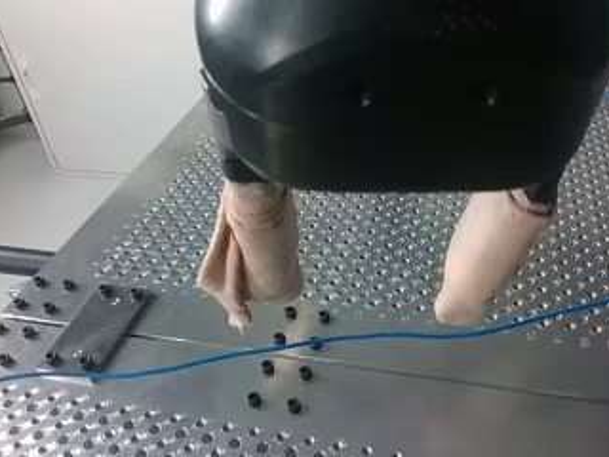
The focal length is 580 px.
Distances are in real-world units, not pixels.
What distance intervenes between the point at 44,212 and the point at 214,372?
1.614 meters

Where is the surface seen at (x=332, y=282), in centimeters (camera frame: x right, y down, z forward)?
(2.5, 4.9, 52.0)

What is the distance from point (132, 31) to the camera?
5.425 ft

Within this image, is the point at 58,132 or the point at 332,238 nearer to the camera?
the point at 332,238

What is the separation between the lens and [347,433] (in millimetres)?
394

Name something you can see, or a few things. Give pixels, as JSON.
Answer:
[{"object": "blue cable", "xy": [389, 336]}]

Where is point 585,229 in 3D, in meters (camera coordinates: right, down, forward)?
(0.271, 0.001, 0.544)

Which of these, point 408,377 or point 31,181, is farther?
point 31,181

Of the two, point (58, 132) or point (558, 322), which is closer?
point (558, 322)

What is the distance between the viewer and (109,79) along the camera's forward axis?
177.2 cm

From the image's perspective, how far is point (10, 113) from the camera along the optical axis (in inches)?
96.26

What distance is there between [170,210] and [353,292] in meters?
0.239

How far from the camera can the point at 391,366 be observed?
1.428 ft

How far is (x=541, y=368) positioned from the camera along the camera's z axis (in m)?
0.420

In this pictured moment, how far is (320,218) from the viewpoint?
600 millimetres

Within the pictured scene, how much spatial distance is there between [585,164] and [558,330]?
0.266 meters

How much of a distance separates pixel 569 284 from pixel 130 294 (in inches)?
15.11

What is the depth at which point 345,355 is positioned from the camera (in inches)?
17.67
